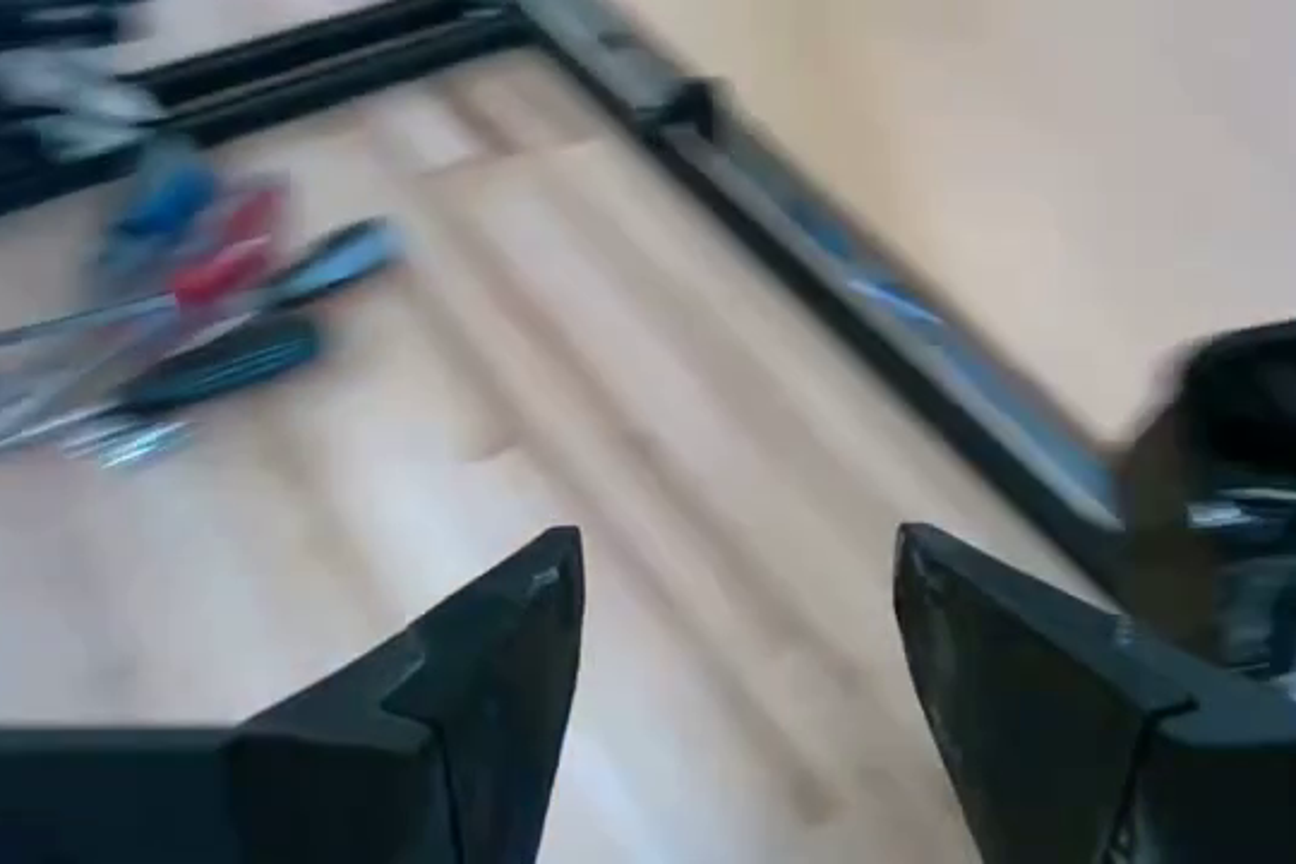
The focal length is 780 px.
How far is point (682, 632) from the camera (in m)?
0.385
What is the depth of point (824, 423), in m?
0.458
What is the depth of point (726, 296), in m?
0.502
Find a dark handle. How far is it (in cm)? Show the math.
Location: (272, 346)
Edges: (120, 412), (316, 326)
Size in pixels = sqrt((316 - 120)^2 + (412 - 326)^2) = 214 px
Actual size ≈ 10.8 cm
Distance = focal length * actual size / size in pixels = 780 * 10.8 / 214 = 39.4 cm
